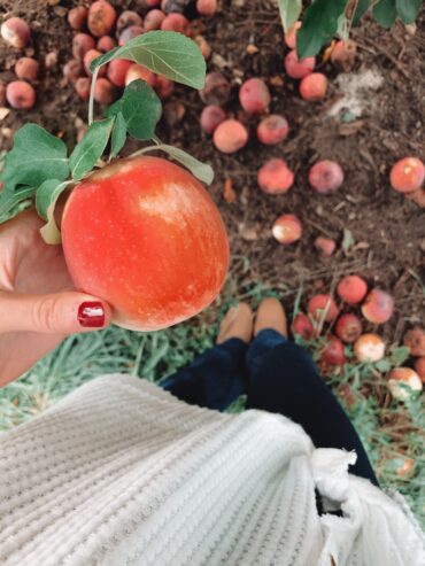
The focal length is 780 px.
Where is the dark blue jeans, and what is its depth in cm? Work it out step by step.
Location: (271, 389)
Edge pixels: (198, 357), (377, 481)
Apparent size = sqrt((377 - 198)**2 + (481 - 357)**2) = 218 px
Actual size ~ 40.1 cm
Depth = focal length * actual size / apparent size = 780 * 40.1 / 218 = 143.5 cm
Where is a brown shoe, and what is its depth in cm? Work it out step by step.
Location: (271, 317)
Edge pixels: (265, 299), (285, 336)
Apparent size = sqrt((285 - 265)**2 + (336 - 299)**2) = 42 px
Actual size ~ 8.5 cm
Depth = focal length * actual size / apparent size = 780 * 8.5 / 42 = 157.9 cm
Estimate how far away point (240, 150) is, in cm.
154.4
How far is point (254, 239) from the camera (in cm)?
157.0
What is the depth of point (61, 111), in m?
1.58
